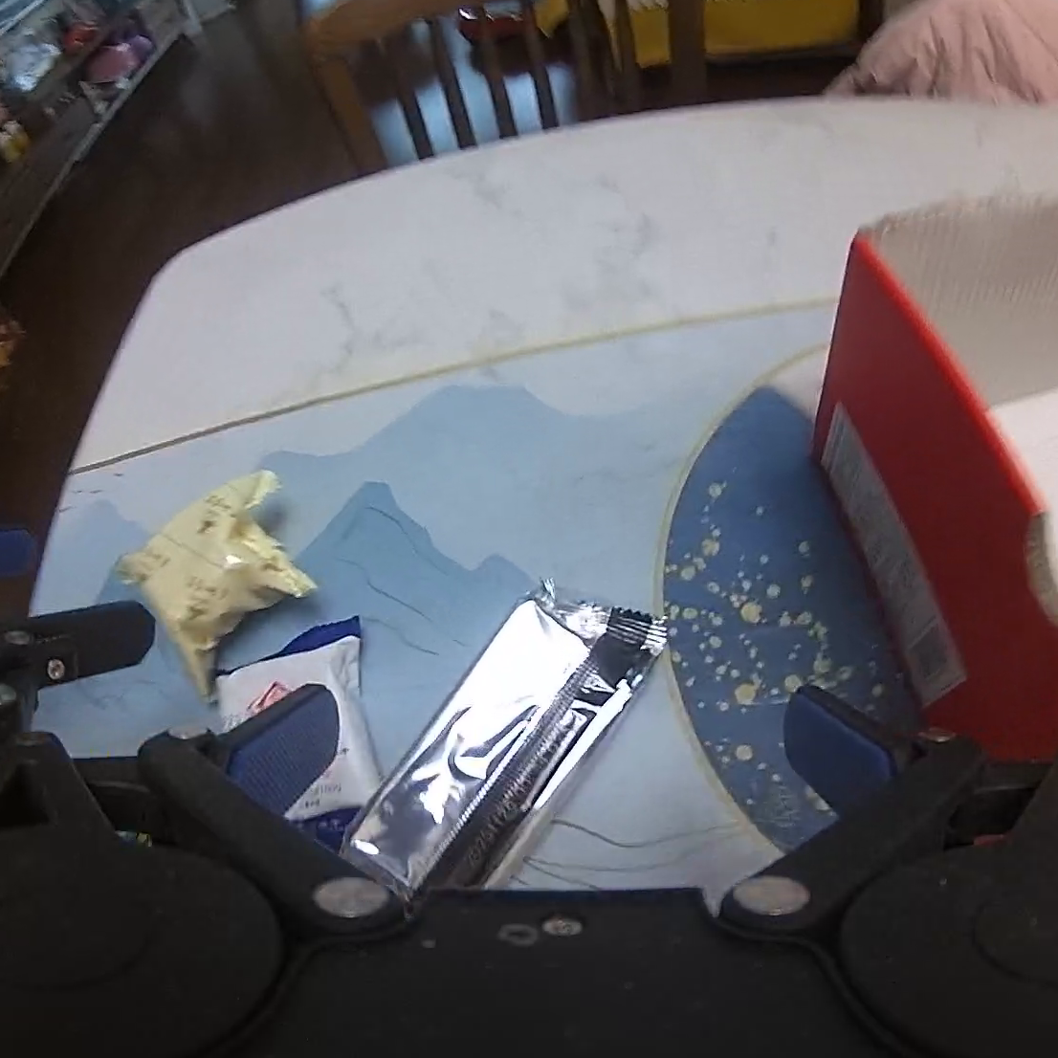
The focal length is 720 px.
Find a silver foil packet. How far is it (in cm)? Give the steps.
Pixel: (471, 796)
Opposite edges: (449, 697), (567, 786)
Size in the image = √((567 − 449)² + (786 − 697)²) = 148 px
Real size ≈ 4.4 cm
Depth = focal length × real size / size in the image = 720 × 4.4 / 148 = 21.4 cm
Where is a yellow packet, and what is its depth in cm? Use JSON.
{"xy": [209, 567], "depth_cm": 22.9}
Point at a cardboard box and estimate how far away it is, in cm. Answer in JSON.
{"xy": [1007, 342], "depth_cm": 22.2}
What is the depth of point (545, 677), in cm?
21.2
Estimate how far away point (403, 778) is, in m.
0.201
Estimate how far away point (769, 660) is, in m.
0.229
